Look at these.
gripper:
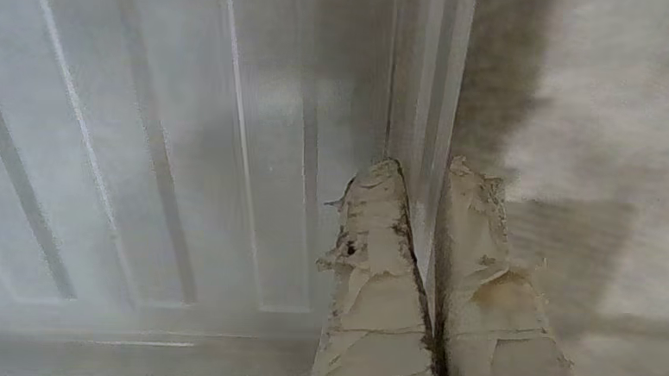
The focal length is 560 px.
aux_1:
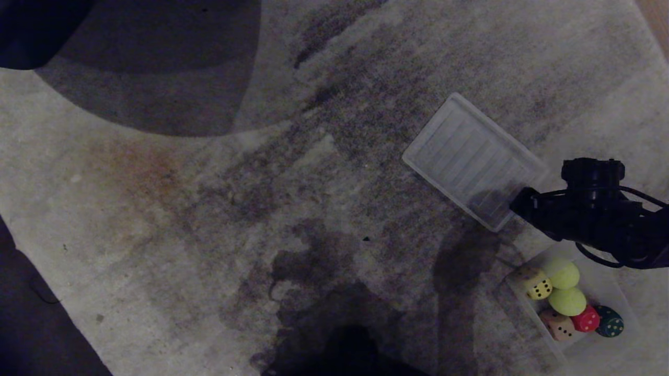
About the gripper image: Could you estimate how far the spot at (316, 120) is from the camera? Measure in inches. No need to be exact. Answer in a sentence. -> The spot at (316, 120) is at a depth of 5 inches.
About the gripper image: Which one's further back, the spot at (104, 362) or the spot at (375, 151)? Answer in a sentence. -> Between the spot at (104, 362) and the spot at (375, 151), the object deeper in the scene is the spot at (104, 362).
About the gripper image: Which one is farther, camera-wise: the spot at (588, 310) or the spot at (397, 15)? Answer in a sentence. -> For the spot at (588, 310) versus the spot at (397, 15), the deeper object is the spot at (588, 310).
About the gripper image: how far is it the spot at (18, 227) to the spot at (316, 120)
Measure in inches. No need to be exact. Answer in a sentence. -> A string stretched from the spot at (18, 227) to the spot at (316, 120) would measure 3 inches.
